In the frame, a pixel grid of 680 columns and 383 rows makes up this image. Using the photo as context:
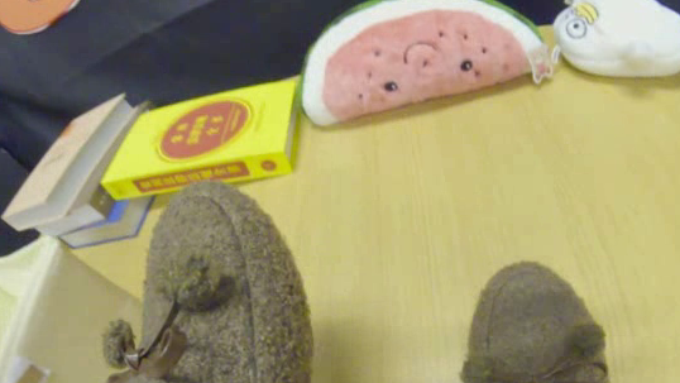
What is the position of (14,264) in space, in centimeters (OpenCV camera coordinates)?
(-30.0, 6.4, 28.2)

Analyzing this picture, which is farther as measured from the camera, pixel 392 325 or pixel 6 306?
pixel 6 306

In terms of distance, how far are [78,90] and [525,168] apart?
900mm

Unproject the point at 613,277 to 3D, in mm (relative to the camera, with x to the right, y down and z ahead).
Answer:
(208, 63, 248)

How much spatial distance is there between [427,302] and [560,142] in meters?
0.24

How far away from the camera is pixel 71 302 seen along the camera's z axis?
260 millimetres

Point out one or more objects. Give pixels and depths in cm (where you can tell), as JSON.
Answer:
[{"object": "white plush", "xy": [626, 30]}, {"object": "watermelon plush", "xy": [421, 52], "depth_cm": 42.7}, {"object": "yellow box", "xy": [205, 137], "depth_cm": 50.2}, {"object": "fuzzy brown slipper", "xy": [221, 322]}]

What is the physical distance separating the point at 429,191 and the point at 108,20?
0.75 metres

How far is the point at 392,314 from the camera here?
0.945ft

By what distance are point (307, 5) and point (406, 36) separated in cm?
34.9

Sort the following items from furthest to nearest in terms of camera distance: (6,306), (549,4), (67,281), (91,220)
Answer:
(549,4)
(91,220)
(6,306)
(67,281)

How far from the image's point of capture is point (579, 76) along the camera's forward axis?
0.45 meters

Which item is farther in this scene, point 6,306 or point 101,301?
point 6,306

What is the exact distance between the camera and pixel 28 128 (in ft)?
2.67

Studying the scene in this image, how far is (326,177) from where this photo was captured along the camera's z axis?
44.9 cm

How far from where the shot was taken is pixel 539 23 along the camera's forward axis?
66.7 centimetres

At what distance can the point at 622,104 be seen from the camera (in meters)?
0.39

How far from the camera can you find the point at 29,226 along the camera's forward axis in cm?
49.1
